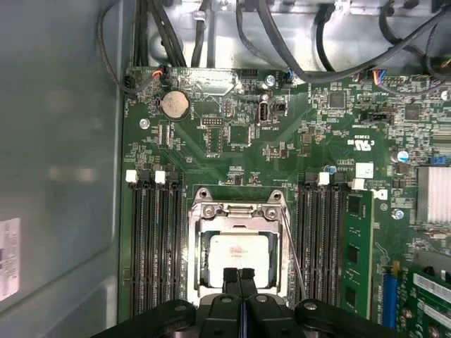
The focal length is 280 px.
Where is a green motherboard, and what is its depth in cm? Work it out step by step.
Position in the image: (230, 136)
Endpoints: (122, 194), (417, 196)
Size in pixels = √((417 - 122)² + (196 - 194)²) = 295 px
True size ≈ 22.4 cm
Distance from the camera = focal length × true size / size in pixels = 280 × 22.4 / 295 = 21.3 cm
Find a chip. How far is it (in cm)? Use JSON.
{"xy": [335, 98], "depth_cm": 21.2}
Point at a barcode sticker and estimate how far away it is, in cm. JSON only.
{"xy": [431, 286], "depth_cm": 16.8}
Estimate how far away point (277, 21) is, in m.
0.23
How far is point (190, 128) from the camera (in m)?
0.21
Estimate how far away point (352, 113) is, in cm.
21.2
